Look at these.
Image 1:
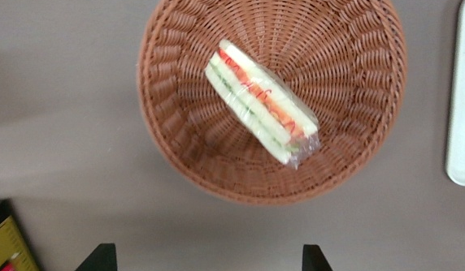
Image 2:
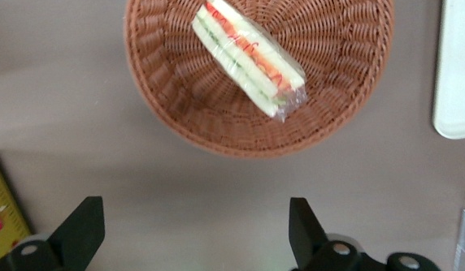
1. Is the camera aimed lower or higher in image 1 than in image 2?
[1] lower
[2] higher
[2]
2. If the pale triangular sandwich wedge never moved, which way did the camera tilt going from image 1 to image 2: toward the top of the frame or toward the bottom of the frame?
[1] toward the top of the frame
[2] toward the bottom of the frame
[2]
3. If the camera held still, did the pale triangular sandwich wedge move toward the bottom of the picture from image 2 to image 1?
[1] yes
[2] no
[1]
